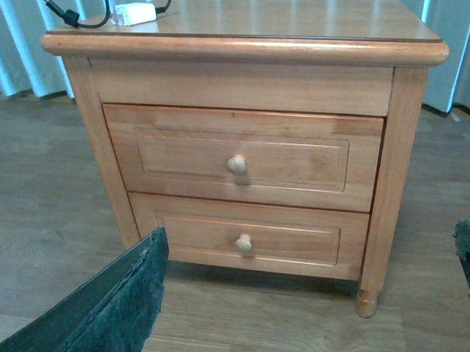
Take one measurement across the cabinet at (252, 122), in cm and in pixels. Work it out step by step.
Actual size ~ 45.6 cm
Edge pixels: (67, 70), (407, 166)
Size in the image = sqrt((407 - 67)**2 + (166 - 70)**2) = 353 px
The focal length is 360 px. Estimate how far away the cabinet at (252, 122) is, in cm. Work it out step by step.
Depth = focal length * actual size / size in the image = 360 * 45.6 / 353 = 46.5 cm
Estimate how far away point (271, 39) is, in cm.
39.5
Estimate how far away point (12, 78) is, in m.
1.474
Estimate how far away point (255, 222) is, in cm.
54.1
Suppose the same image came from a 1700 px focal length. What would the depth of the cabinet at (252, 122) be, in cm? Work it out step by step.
Depth = focal length * actual size / size in the image = 1700 * 45.6 / 353 = 219.6 cm
